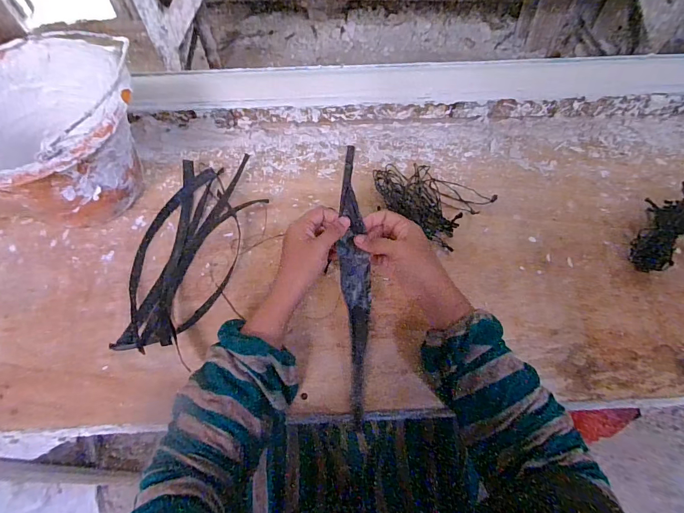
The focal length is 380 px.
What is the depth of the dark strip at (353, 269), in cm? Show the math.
Edges: (348, 147), (358, 426)
Physical span ≈ 32.3 cm
Span in the image = √((358 − 348)² + (426 − 147)²) = 279 px
Distance = focal length × physical span / span in the image = 380 × 32.3 / 279 = 44.0 cm
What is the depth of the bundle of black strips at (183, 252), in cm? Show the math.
Edges: (244, 156), (144, 353)
Physical span ≈ 31.0 cm
Span in the image = √((244 − 144)² + (353 − 156)²) = 221 px
Distance = focal length × physical span / span in the image = 380 × 31.0 / 221 = 53.3 cm
